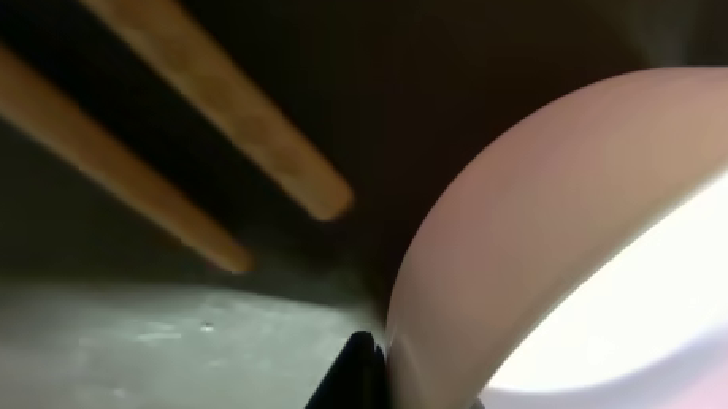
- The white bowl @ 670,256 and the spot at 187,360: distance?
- Around 109 millimeters.
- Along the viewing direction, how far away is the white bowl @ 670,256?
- Around 120 millimeters.
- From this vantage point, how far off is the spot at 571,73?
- Around 93 millimeters.
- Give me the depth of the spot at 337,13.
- Around 73 millimeters.
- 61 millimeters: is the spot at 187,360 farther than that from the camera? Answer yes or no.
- Yes.
